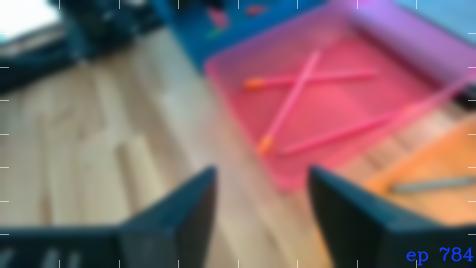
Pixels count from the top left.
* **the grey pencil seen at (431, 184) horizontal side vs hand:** right
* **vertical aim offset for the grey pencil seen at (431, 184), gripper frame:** 8.0 centimeters down
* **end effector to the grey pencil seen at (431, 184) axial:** 11.7 centimeters
